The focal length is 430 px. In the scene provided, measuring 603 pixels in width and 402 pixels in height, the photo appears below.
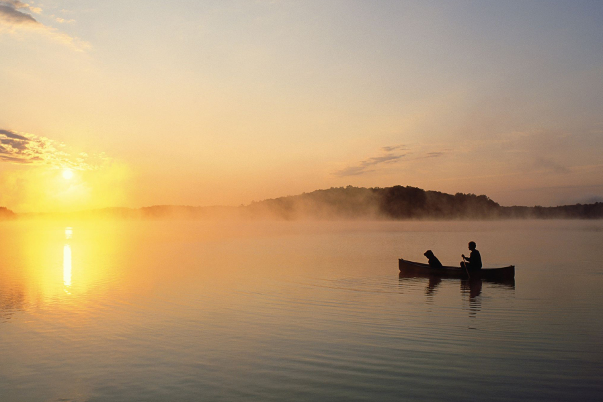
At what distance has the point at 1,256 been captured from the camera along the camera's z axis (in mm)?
52713

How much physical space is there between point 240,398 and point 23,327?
13136 mm

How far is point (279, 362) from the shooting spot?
12426 mm

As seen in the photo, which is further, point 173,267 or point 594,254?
point 594,254

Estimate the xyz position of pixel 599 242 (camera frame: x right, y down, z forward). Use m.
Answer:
(44.71, 6.34, 66.03)

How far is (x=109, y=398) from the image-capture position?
10178 mm

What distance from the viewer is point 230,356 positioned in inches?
516

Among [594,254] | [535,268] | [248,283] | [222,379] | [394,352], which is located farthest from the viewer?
[594,254]

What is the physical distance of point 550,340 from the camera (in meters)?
14.5

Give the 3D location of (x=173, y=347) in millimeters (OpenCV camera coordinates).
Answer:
(-4371, 4989, 14285)

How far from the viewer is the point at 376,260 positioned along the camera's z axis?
140 feet

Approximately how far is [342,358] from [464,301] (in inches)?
456

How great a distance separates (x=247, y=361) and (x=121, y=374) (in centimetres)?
355

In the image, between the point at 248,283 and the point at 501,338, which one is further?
the point at 248,283

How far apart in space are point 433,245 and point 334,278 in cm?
3768

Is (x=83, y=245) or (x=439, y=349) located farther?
(x=83, y=245)

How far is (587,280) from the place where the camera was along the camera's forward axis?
94.3ft

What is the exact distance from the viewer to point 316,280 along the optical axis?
29402 millimetres

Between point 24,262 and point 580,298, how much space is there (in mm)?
50021

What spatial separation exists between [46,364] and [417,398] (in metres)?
11.0

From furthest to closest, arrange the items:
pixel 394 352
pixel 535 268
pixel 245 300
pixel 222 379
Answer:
pixel 535 268 → pixel 245 300 → pixel 394 352 → pixel 222 379

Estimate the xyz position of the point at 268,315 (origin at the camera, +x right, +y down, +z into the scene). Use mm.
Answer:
(-1496, 5153, 19096)

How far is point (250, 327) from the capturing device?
16886 millimetres
